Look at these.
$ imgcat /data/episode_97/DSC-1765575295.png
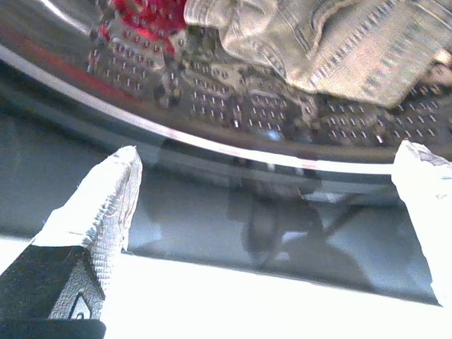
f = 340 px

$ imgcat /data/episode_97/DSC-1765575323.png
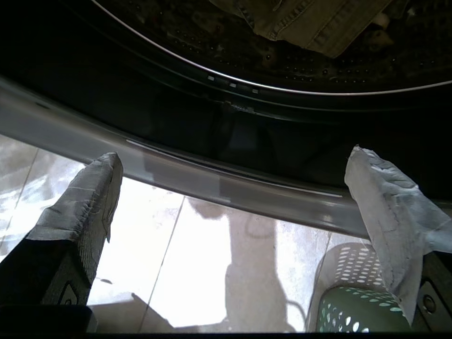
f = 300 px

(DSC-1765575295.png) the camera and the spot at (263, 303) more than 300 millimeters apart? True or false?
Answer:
True
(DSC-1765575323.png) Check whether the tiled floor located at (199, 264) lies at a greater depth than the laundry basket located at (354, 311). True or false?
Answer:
True
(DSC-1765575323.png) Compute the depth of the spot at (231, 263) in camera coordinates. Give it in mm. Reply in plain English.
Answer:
660 millimeters from the camera.
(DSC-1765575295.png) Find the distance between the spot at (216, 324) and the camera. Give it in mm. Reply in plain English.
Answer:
It's roughly 601 millimeters from the lens.
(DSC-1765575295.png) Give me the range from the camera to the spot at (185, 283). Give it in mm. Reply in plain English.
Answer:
I'd estimate 615 millimeters.
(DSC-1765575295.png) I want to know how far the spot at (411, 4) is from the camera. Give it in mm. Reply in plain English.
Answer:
303 millimeters.
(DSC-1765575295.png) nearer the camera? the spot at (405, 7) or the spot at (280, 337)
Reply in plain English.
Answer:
The spot at (405, 7), I think.
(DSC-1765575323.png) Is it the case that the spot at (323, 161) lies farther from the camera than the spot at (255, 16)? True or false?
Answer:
False
